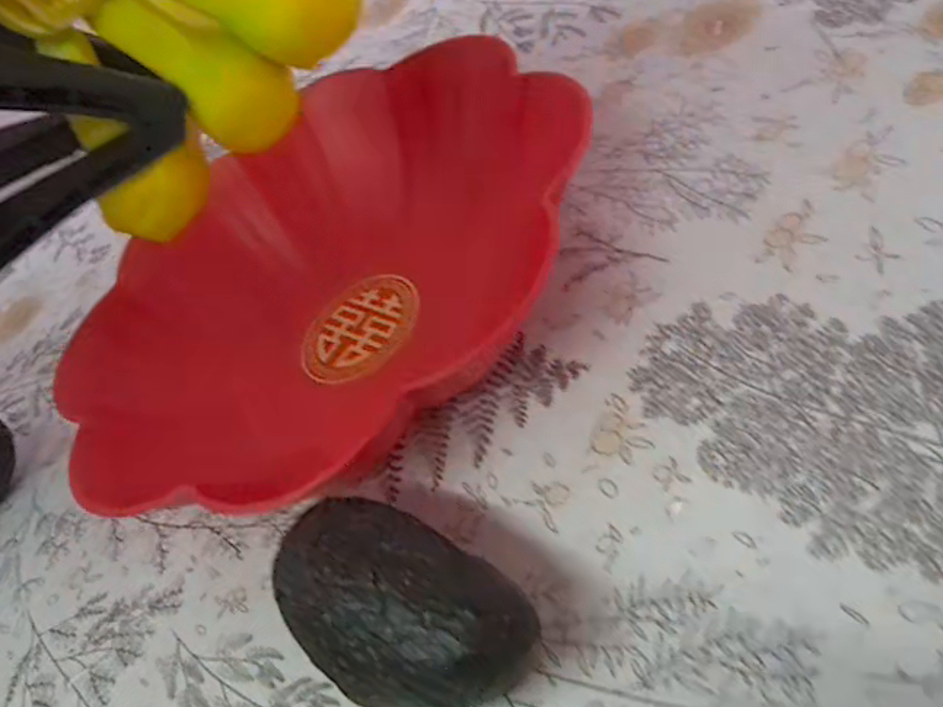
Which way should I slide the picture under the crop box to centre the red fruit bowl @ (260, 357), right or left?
right
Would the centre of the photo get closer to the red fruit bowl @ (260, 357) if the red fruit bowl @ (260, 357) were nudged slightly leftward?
no
